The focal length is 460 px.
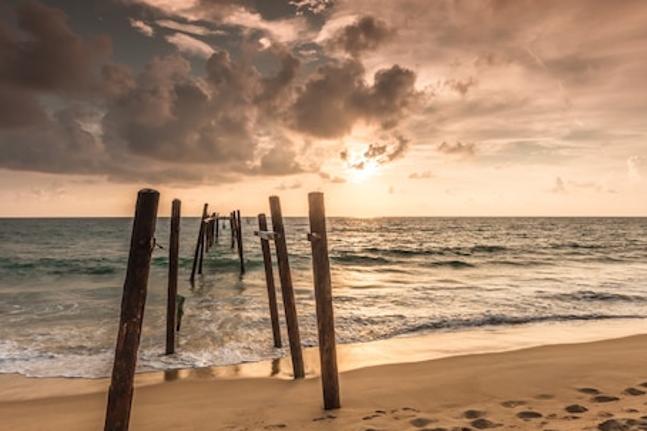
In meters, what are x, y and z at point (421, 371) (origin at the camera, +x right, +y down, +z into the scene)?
(1.73, 2.74, 8.05)

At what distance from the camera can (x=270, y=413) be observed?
639 centimetres

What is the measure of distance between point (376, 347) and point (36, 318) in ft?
34.6

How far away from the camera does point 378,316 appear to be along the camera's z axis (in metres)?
13.7

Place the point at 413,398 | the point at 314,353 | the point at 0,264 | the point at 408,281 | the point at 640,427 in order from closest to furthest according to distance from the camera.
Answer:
the point at 640,427 → the point at 413,398 → the point at 314,353 → the point at 408,281 → the point at 0,264

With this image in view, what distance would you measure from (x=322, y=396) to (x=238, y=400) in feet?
4.31

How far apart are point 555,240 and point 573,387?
2001 inches

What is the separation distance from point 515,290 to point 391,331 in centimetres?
873

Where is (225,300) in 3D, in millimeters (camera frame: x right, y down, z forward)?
(-3515, 3123, 17492)

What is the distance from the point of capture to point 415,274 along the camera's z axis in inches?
1007

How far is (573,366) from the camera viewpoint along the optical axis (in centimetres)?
782

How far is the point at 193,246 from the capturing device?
53182 millimetres

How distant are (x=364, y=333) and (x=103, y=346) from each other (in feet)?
20.1

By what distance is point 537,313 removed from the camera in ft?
45.1

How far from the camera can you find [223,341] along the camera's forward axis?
37.1 feet

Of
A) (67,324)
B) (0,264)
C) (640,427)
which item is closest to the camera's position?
(640,427)

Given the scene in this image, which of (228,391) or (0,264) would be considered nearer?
(228,391)

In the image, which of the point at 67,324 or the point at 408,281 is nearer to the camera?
the point at 67,324

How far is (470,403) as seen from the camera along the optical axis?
632 cm

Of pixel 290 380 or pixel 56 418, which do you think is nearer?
pixel 56 418

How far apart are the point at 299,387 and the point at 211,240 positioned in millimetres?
31241

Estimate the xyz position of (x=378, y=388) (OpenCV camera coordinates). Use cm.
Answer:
(86, 267, 715)

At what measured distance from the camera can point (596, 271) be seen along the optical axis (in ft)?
78.8
